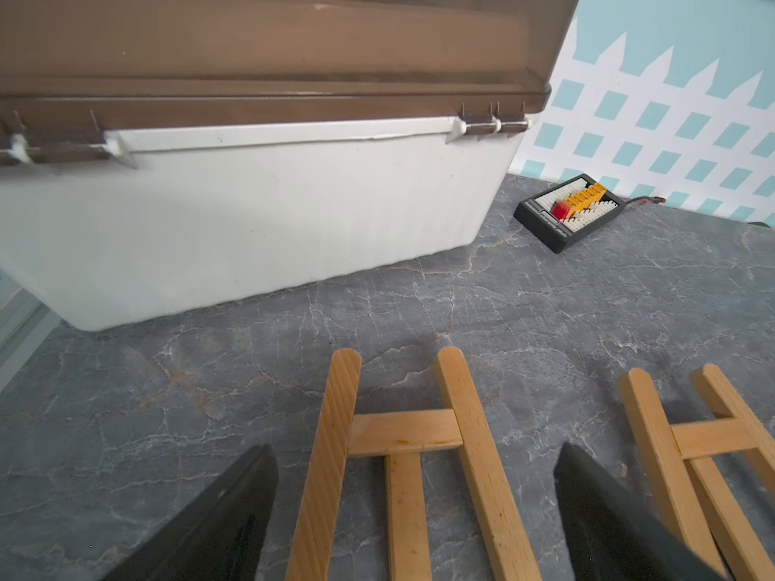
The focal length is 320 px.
Taken left-right from the claw, the black connector board at (533,216) is located 0.130 m to the right.
To be in line with the pale wooden board at (400,432), the fingertips should slide 0.007 m to the left.
